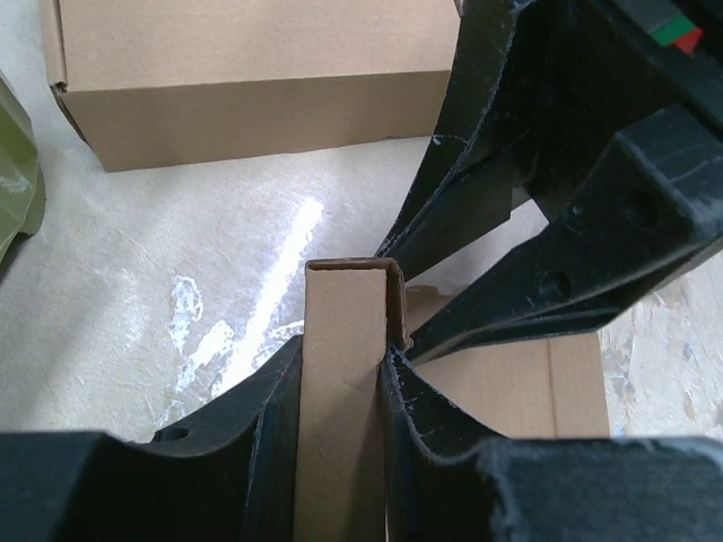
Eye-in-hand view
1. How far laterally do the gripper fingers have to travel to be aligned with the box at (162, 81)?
left: 71 millimeters
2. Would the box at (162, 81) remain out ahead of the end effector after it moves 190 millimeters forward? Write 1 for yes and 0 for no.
0
